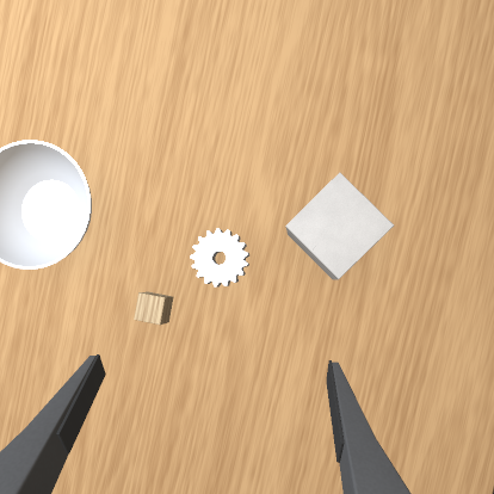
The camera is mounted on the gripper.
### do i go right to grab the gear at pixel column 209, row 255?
Nope

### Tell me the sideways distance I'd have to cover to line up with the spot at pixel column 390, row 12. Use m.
Roughly 0.123 m right.

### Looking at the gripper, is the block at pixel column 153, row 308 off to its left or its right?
Confirmed: left.

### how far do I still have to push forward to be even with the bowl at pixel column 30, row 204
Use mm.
Looks like 270 mm.

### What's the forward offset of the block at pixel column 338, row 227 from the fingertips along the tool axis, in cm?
19.1 cm in the pointing direction.

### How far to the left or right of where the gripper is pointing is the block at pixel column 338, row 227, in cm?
I'd say 7.0 cm right.

